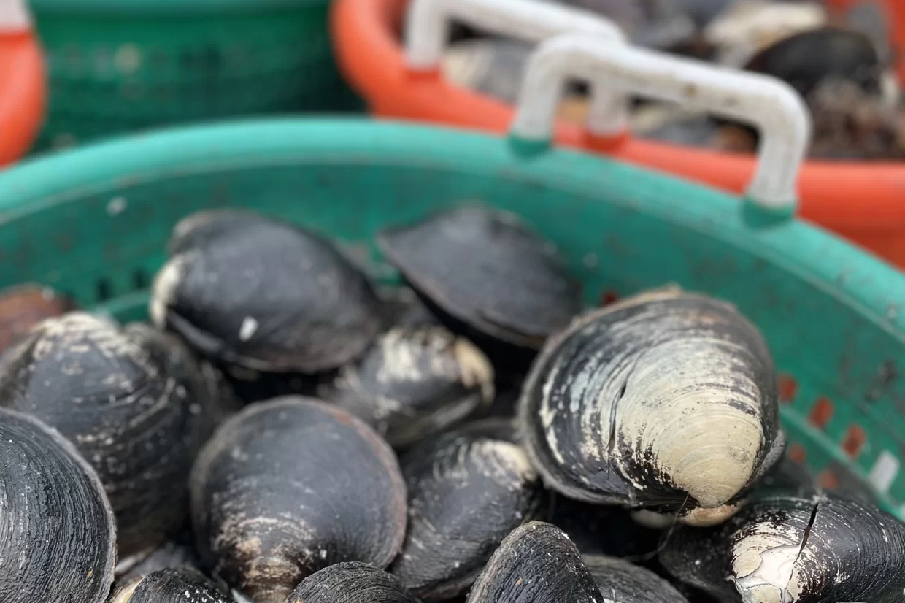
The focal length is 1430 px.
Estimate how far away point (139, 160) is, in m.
0.670
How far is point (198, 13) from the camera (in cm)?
86.0
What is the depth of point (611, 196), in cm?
66.1
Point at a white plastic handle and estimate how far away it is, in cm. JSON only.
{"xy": [671, 87], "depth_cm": 59.9}
